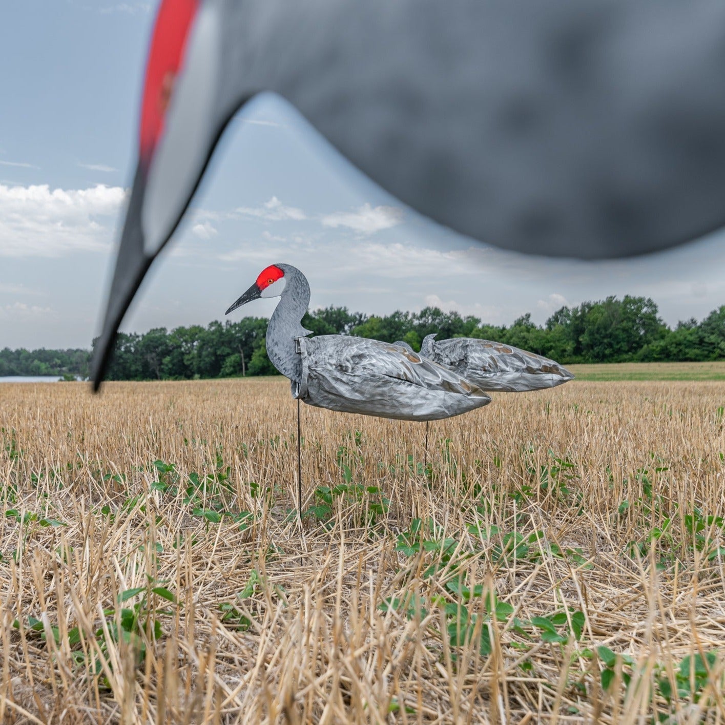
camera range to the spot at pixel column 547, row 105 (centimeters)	93
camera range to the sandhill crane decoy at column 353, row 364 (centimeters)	218
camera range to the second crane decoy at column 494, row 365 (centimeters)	320
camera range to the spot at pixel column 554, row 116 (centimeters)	93
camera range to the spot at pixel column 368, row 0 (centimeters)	95
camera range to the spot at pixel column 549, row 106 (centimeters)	93
